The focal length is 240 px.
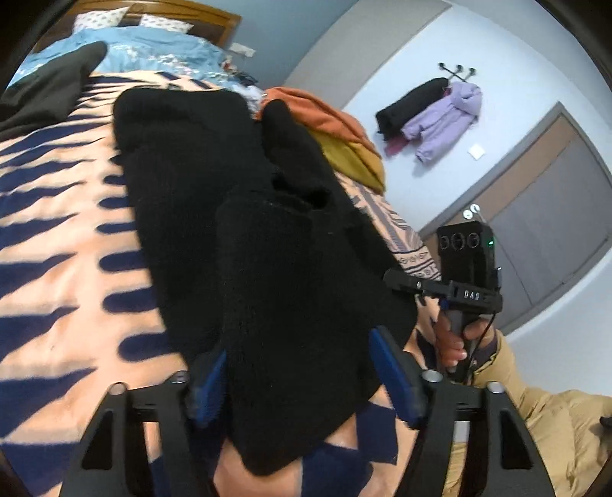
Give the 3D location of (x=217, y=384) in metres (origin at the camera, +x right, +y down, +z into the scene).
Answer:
(-0.035, 0.045, 0.079)

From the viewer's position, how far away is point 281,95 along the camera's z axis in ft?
1.296

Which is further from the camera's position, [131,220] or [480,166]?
[480,166]

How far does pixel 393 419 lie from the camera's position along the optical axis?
0.167 meters

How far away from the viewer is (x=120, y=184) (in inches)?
5.52

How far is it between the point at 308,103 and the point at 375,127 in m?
1.378

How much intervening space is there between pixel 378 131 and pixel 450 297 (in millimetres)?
1572

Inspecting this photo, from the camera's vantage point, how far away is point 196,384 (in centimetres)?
6.8

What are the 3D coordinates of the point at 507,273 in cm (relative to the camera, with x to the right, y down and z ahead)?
(124.6, 4.1, 107.8)

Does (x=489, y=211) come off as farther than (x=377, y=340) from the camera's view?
Yes

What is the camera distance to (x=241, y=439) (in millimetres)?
86

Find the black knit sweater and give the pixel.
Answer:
(236, 213)

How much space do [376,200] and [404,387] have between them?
0.507 meters

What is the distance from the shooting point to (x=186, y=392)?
64 millimetres

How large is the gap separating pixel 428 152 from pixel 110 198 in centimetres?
154.7

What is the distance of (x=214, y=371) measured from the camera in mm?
80

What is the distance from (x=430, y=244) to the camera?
4.627ft

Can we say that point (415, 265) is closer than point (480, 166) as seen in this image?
Yes

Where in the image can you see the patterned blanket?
(57, 237)
